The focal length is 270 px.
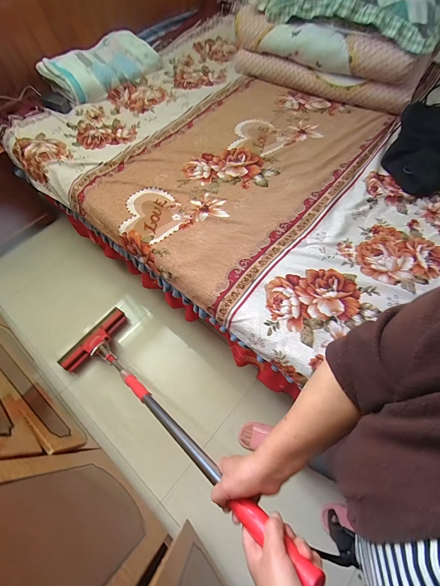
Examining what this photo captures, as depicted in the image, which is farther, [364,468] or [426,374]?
[364,468]

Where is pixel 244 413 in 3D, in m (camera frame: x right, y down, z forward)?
(0.103, 0.503, 1.118)

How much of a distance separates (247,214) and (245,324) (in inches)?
15.58

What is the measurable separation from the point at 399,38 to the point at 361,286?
1.06 m

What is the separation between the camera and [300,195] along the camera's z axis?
96.4 cm

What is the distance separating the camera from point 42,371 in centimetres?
111.8

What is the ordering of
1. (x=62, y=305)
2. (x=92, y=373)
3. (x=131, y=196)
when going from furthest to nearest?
(x=62, y=305) > (x=92, y=373) > (x=131, y=196)

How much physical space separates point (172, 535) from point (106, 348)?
2.219 ft

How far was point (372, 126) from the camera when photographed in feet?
3.76

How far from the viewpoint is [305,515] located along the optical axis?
966mm

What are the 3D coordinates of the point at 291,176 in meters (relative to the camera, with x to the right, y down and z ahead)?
(0.268, -0.436, 1.004)

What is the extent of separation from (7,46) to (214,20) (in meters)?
1.10

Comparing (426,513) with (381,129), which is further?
(381,129)

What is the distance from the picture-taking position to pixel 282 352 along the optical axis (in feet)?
2.34

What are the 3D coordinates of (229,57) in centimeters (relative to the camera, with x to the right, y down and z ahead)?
(5.0, -126.8, 144.4)

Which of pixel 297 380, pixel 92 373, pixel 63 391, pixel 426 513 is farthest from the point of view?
pixel 92 373

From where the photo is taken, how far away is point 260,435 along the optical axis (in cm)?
100.1

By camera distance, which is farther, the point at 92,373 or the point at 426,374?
the point at 92,373

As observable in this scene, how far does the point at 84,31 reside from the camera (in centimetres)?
138.8

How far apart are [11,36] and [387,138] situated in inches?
63.29

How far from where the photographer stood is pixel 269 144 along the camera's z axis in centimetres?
110.6

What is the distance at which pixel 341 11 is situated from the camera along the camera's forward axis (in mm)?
1074

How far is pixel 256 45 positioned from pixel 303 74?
257mm
